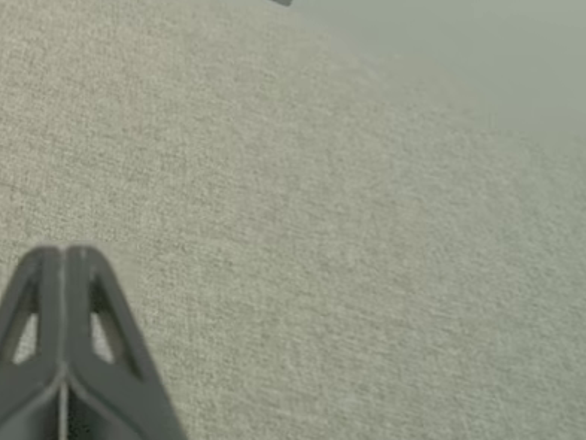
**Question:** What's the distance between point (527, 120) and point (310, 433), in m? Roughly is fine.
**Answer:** 0.31 m.

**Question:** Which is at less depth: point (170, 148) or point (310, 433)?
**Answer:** Point (310, 433).

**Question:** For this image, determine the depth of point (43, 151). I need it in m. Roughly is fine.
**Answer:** 0.23 m.

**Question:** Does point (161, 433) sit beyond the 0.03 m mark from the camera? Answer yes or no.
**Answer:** Yes.

